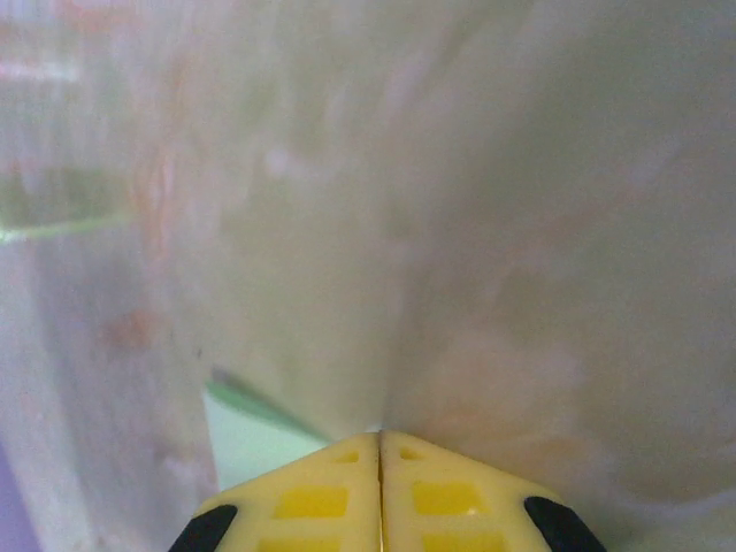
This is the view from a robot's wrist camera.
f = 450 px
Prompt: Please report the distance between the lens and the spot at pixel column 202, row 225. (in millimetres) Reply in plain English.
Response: The range from the camera to the spot at pixel column 202, row 225 is 120 millimetres.

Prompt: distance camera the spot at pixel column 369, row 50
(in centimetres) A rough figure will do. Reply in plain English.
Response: Along the camera's viewing axis, the spot at pixel column 369, row 50 is 7 centimetres out.

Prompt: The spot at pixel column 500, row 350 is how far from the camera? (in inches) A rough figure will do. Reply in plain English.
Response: Seen from the camera, the spot at pixel column 500, row 350 lies at a depth of 3 inches.

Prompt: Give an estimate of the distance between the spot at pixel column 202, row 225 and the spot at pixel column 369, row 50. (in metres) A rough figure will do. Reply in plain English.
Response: The distance of the spot at pixel column 202, row 225 from the spot at pixel column 369, row 50 is about 0.07 metres.

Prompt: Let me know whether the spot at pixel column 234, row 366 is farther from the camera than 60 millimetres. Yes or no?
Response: yes

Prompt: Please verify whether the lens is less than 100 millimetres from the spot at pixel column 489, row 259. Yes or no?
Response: yes

